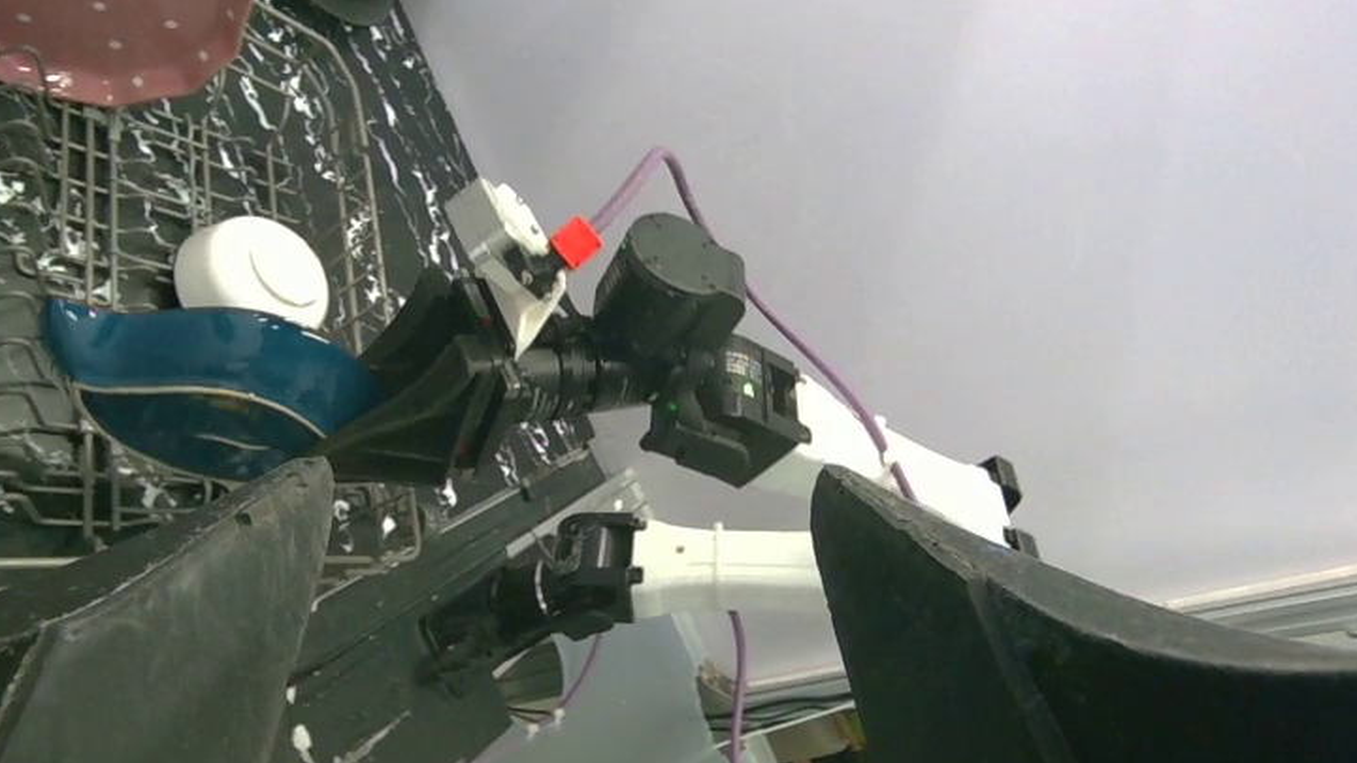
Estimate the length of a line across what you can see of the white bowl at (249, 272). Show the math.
Physical size ≈ 10.0 cm
Opposite edges: (178, 254), (326, 280)
Apparent size = sqrt((326 - 178)^2 + (280 - 254)^2) = 150 px
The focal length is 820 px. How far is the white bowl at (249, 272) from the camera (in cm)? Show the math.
Depth = focal length * physical size / apparent size = 820 * 10.0 / 150 = 54.7 cm
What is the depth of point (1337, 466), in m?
0.64
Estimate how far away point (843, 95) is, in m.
0.76
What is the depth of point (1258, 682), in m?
0.05
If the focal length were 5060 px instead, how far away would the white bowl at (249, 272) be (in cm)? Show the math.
Depth = focal length * physical size / apparent size = 5060 * 10.0 / 150 = 337.3 cm
